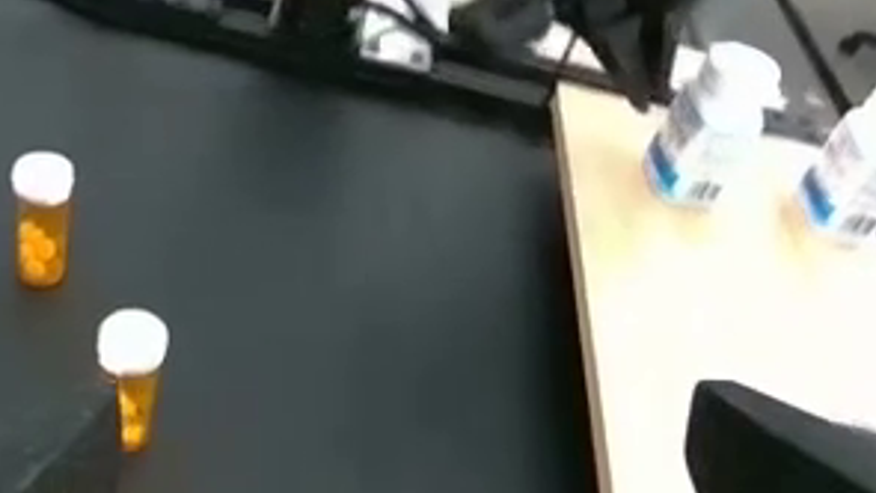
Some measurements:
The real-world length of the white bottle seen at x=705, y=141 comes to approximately 93 mm.
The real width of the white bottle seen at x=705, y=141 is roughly 51 mm.
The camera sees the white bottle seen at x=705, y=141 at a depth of 524 mm.
